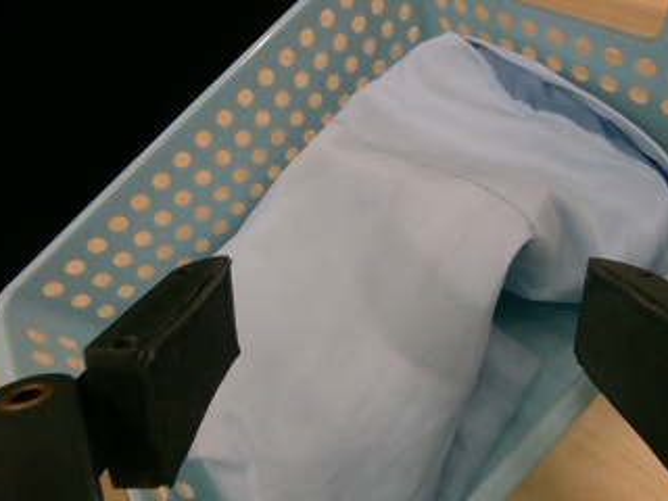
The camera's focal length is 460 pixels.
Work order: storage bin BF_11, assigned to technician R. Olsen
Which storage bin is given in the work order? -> BF_11
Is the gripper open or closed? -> The gripper is open, with its two black fingers well apart.
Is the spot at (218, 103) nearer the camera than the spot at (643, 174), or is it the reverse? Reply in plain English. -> Measured from the camera, the closer of the spot at (218, 103) and the spot at (643, 174) is the spot at (643, 174).
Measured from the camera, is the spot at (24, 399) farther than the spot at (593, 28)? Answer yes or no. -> no
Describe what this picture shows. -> A pale blue piece of fabric lies in a light blue plastic basket with round holes, with black gripper fingers at the left and right edges.
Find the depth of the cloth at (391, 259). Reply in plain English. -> The cloth at (391, 259) has a depth from the camera of 5.7 inches.
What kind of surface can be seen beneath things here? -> It is a light, wood-coloured surface.
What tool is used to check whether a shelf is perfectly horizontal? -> A spirit level
